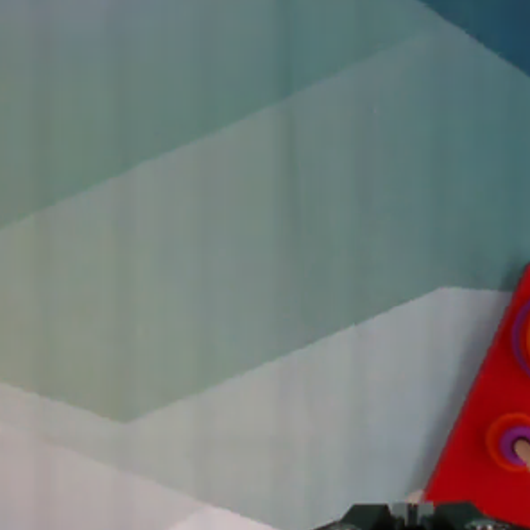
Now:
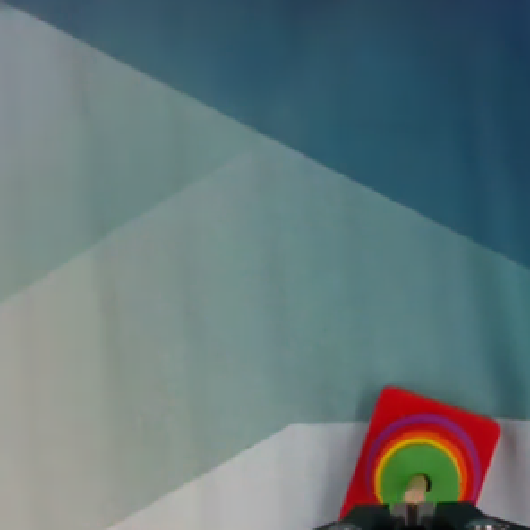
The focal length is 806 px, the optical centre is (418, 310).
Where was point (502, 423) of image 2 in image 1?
out of view
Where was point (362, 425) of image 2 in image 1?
[506, 294]
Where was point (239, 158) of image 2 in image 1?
[417, 37]
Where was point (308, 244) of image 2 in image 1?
[473, 124]
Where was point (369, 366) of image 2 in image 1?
[516, 242]
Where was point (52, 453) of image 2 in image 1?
[219, 293]
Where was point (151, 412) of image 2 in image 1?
[314, 264]
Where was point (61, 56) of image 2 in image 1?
out of view
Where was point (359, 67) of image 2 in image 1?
out of view
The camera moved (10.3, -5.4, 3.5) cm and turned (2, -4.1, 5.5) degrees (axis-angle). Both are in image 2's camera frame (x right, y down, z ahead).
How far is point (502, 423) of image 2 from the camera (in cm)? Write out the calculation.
In image 1: out of view, so can't triangulate
Depth by eye ≈ 38.5 cm
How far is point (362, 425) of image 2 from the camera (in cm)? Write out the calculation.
In image 1: (506, 294)
Lens distortion: small
Without the rotation = (506, 294) rotated by (-2, 4.1, -5.5) degrees = (564, 311)
Disparity in x = 564 - 362 = 202 px
Pixels from centre = 564 - 418 = 146 px
Depth = (focal length * move right - pixels from centre * move ahead) / disparity = (806 * 10.3 - 146 * 3.5) / 202 = (8301.8 - 511) / 202 = 7790.8 / 202 = 38.6 cm
